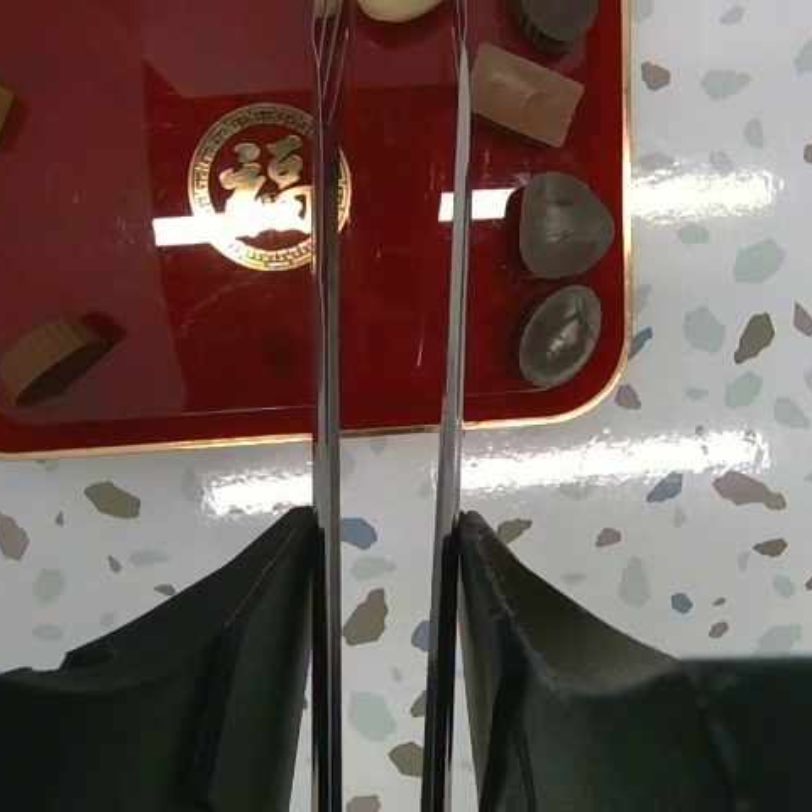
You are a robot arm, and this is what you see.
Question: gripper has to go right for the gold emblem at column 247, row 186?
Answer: No.

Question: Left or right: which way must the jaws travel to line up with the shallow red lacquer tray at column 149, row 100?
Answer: Left for the shallow red lacquer tray at column 149, row 100.

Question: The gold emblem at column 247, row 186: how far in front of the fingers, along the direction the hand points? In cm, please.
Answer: About 12.8cm along the axis.

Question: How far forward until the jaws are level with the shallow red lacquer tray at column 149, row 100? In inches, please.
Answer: Roughly 5.7in ahead of the tips.

